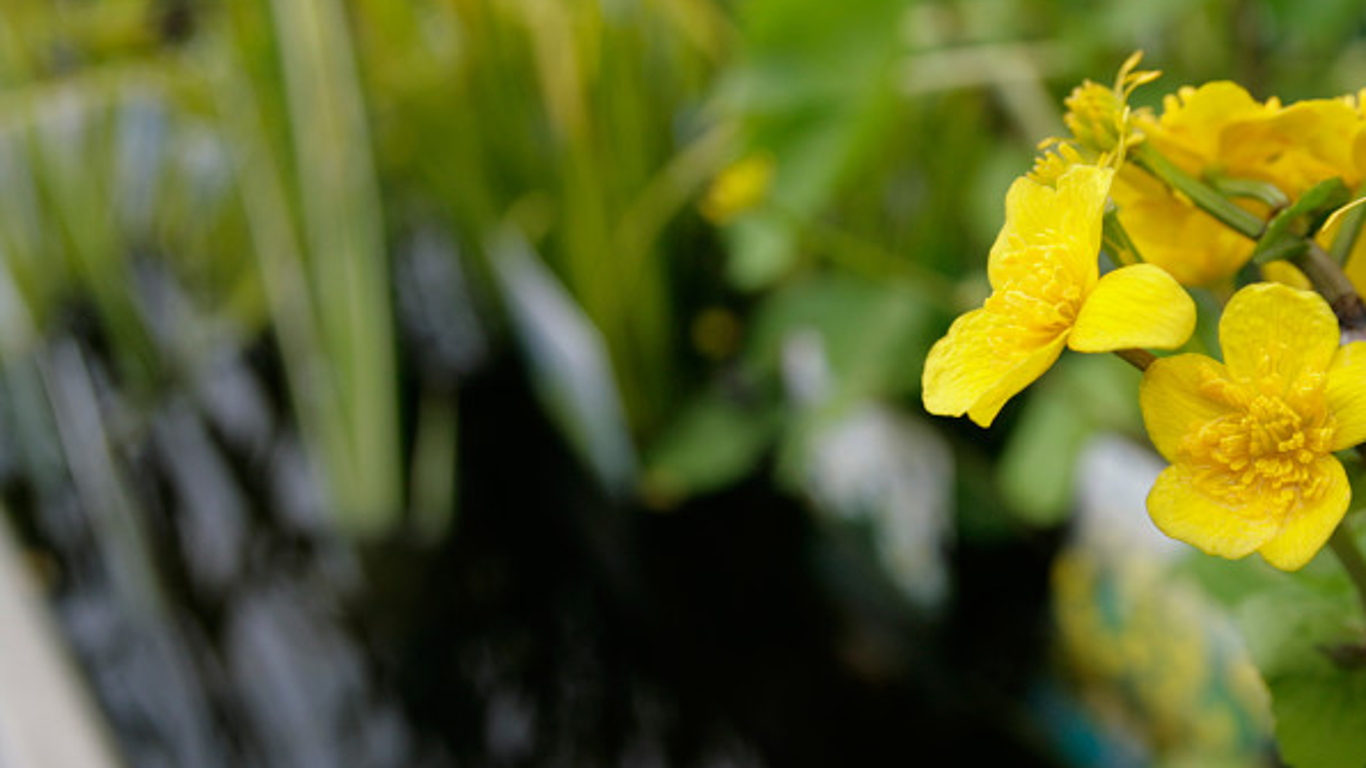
For my lab report, what is the width of the yellow flower at pixel (1266, 427)?
A) 6.2 cm B) 3.7 cm
B) 3.7 cm
Does the green foliage at pixel (1321, 684) or the yellow flower at pixel (1266, 427) sit farther from the camera?
A) the green foliage B) the yellow flower
A) the green foliage
